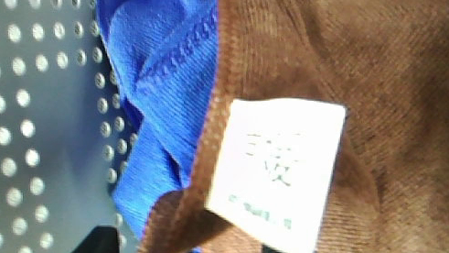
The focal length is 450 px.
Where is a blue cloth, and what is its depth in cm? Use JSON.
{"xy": [157, 16], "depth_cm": 17.5}
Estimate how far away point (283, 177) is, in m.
0.078
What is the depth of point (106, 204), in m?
0.188
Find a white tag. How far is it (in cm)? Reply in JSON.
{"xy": [272, 181], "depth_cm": 8.1}
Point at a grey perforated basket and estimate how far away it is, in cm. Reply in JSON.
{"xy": [19, 132], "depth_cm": 14.7}
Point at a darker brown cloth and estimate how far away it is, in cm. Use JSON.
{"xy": [365, 26], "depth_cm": 13.1}
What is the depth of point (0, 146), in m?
0.141
